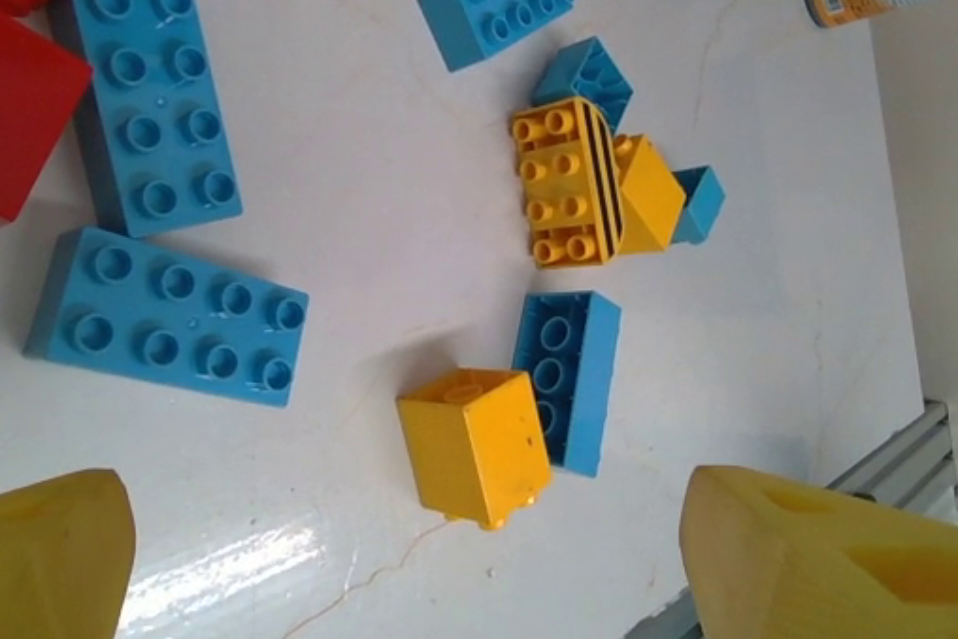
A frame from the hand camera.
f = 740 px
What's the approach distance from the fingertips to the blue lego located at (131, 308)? 7.8 cm
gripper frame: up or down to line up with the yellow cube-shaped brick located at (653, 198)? down
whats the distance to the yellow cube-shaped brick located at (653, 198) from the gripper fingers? 23.7 cm
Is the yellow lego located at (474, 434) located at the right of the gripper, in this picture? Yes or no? yes
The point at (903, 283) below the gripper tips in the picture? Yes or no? no
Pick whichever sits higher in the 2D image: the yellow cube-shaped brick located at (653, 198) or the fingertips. the yellow cube-shaped brick located at (653, 198)
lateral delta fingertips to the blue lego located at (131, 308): 6.3 cm to the left
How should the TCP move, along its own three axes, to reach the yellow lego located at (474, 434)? 2.2 cm to the right, then 8.0 cm down, then 10.5 cm forward
